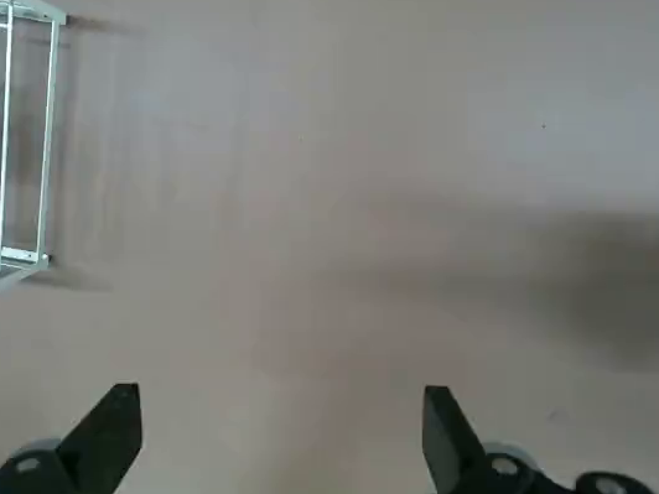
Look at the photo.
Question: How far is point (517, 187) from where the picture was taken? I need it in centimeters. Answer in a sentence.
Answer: The camera is separated from point (517, 187) by 61.6 cm.

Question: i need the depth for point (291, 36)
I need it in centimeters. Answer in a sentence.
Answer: From where the picture was taken, point (291, 36) is about 56.8 cm away.

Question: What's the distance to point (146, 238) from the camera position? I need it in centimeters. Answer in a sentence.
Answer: From the lens, point (146, 238) is about 61.2 cm away.

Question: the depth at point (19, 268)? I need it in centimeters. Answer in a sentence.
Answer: In this image, the depth of point (19, 268) is roughly 58.5 cm.

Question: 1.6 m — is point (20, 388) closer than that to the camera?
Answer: yes

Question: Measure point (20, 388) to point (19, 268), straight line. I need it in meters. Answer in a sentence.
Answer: Between point (20, 388) and point (19, 268), the distance is 0.186 m.

